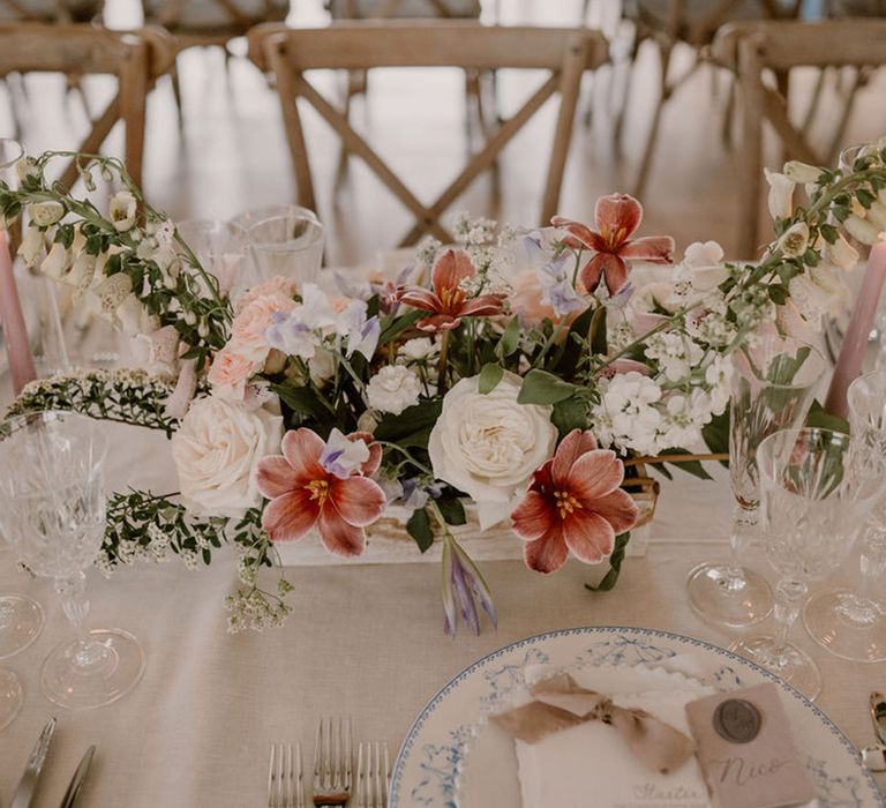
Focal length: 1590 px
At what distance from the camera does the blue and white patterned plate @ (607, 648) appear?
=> 99.7 cm
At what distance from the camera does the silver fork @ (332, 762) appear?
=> 95.4 cm
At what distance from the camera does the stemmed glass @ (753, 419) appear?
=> 102.6 cm
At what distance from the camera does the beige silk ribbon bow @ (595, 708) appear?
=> 93.3 cm
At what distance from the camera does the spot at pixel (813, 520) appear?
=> 95.6 cm
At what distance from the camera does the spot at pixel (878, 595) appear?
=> 107.1 cm
